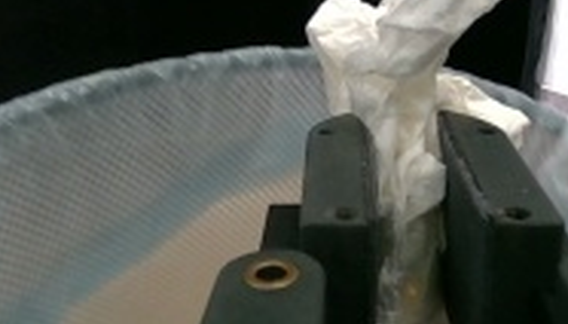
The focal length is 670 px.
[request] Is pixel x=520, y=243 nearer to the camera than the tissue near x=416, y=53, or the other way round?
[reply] That's pixel x=520, y=243.
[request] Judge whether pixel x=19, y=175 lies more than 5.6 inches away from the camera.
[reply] Yes
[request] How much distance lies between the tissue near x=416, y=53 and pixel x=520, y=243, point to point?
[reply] approx 1.5 inches
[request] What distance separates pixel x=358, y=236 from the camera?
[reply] 3.0 inches from the camera.
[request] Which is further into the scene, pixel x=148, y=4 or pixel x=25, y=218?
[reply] Farther: pixel x=148, y=4
